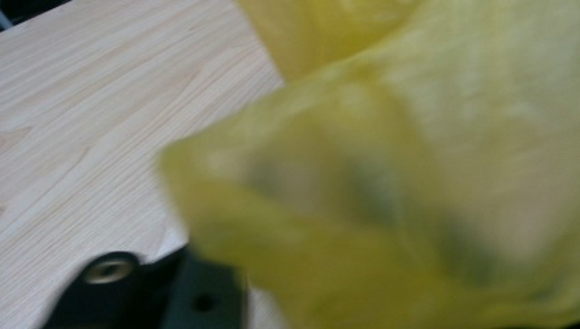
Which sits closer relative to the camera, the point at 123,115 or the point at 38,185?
the point at 38,185

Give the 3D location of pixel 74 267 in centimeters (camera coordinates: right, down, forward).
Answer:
(-12.8, 6.2, 17.5)

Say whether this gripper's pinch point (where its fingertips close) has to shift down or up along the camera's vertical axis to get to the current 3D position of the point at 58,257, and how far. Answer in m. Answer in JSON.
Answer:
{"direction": "down", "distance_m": 0.050}

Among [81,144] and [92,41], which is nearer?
[81,144]

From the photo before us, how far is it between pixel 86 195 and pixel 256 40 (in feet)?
0.67

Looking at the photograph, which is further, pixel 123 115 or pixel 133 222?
pixel 123 115

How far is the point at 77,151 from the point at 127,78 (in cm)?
8.5

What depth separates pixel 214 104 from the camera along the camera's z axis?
0.811 ft

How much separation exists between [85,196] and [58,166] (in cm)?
4.1

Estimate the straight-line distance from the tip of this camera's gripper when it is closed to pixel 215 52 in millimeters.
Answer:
226

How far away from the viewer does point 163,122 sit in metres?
0.24

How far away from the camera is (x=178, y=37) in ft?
1.01

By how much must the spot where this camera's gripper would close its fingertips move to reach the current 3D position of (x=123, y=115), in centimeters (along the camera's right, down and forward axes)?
(-14.8, -4.7, 13.3)

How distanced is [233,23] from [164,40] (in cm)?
7.3

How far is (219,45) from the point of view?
29.6 cm

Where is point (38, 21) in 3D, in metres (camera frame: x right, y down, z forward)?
(-0.292, -0.167, 0.344)

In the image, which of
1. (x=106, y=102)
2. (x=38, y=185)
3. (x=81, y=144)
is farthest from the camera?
(x=106, y=102)

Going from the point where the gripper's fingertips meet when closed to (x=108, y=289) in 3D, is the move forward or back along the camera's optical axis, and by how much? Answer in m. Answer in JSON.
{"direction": "back", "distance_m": 0.062}

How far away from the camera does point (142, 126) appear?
0.24m

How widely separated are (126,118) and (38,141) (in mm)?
69

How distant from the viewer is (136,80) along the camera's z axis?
272mm

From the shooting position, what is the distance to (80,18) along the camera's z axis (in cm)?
34.3

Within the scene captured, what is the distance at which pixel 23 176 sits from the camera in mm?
216

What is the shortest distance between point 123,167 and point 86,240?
0.06 metres

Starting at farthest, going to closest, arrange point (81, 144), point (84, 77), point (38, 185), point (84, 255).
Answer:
point (84, 77)
point (81, 144)
point (38, 185)
point (84, 255)

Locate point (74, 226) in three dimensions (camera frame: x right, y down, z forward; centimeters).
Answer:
(-13.9, 4.1, 19.1)

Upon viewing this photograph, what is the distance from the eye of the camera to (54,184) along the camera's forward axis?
0.21 metres
